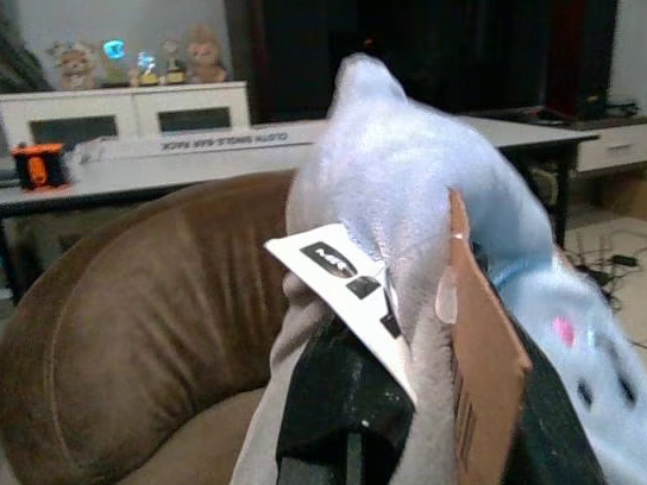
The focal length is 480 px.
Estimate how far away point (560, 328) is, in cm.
11.5
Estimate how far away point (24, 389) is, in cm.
59.4
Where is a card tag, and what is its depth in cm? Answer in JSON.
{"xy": [322, 256], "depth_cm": 8.9}
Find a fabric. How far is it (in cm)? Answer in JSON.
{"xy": [154, 321], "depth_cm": 74.7}
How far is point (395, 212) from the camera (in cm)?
9.6
